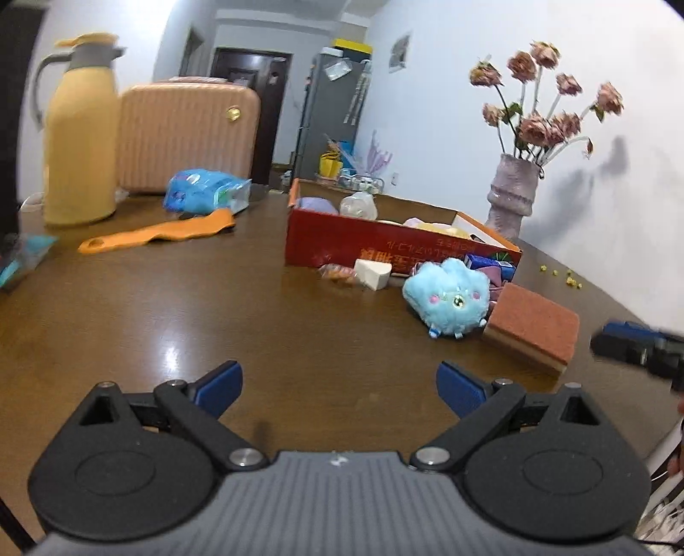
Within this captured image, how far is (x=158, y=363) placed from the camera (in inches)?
7.52

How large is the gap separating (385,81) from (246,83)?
8.622ft

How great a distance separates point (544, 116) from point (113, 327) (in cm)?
122.4

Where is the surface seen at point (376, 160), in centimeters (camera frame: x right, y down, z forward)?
(28.5, -99.4, 240.7)

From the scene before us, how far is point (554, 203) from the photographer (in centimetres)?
82.4

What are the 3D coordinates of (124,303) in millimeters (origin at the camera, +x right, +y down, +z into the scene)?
(-195, 16, 239)

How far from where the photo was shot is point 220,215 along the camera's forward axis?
459 mm

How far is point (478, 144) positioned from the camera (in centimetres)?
123.0

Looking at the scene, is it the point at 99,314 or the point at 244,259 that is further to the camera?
the point at 244,259

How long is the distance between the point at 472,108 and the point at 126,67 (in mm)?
2667

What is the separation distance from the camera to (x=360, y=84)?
2.722 m

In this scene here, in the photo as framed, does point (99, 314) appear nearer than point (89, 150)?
Yes

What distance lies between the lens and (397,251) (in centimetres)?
38.5

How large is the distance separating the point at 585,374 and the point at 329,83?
3200 mm

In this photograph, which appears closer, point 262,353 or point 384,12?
point 262,353

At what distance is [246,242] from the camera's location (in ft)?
1.377

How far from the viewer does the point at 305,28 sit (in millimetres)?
3451

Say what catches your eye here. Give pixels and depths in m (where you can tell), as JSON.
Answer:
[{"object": "white foam wedge", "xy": [372, 272], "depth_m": 0.364}, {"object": "yellow thermos", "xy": [81, 128]}, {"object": "red cardboard box", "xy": [375, 246], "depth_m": 0.379}, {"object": "light blue plush", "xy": [447, 295], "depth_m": 0.296}, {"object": "beige suitcase", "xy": [183, 132], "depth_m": 0.514}, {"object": "orange strip", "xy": [158, 232], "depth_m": 0.381}]
